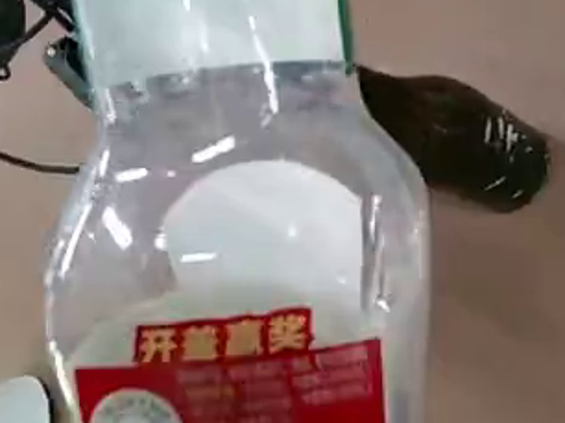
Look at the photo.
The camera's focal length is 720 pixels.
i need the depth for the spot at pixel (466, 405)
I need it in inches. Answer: 24.5 inches.
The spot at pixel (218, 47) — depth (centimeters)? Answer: 9.8 centimeters.
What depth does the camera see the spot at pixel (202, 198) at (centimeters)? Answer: 9.7 centimeters.
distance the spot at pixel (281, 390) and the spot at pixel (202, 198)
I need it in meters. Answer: 0.027 meters.
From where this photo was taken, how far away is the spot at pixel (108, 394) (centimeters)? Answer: 9.6 centimeters.
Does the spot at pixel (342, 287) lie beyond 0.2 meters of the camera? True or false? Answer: False.
